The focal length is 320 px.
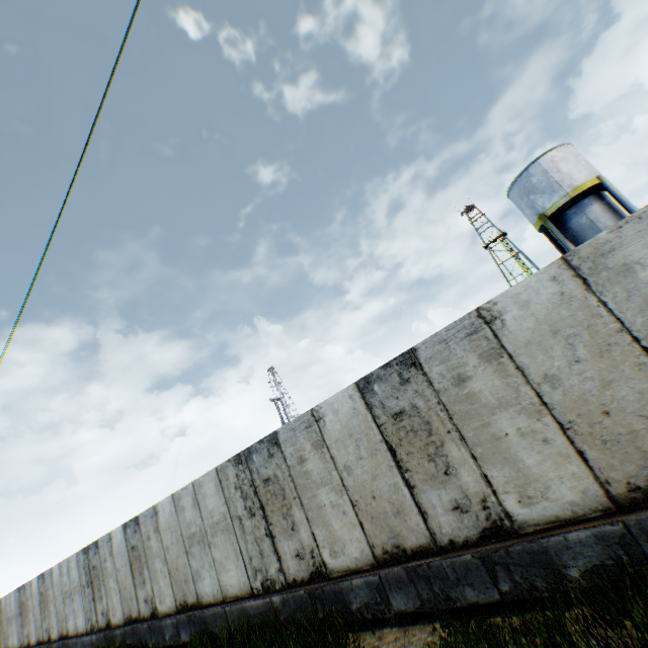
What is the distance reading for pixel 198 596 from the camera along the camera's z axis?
8.60 meters

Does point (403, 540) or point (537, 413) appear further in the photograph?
point (403, 540)

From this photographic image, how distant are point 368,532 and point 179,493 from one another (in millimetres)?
6205

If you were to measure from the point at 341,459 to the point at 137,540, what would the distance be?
915 centimetres

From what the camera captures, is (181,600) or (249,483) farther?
(181,600)

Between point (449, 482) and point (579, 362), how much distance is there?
2.51 meters

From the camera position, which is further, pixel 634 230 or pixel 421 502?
pixel 421 502

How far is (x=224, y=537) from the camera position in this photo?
26.5 feet

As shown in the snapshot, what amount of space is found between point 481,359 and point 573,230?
19.3 metres

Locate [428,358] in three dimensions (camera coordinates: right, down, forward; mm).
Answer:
(1702, 567, 5262)

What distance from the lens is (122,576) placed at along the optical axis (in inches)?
442

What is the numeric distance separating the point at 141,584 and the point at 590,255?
1452 cm

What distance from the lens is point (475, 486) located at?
4.78 m

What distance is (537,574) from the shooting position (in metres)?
4.26

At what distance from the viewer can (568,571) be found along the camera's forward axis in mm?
4074

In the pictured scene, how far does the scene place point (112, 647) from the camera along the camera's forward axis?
35.2 ft

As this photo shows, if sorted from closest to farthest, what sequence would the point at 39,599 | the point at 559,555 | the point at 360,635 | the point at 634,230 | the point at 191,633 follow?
the point at 634,230, the point at 559,555, the point at 360,635, the point at 191,633, the point at 39,599

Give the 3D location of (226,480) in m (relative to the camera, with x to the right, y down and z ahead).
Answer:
(-2.45, 3.93, 8.13)

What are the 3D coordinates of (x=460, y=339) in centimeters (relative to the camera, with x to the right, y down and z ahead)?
(210, 24, 499)

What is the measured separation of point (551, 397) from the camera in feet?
14.1

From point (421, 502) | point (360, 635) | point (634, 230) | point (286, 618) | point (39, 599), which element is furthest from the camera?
point (39, 599)

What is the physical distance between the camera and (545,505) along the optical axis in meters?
4.27

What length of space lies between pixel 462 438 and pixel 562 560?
1.76 meters
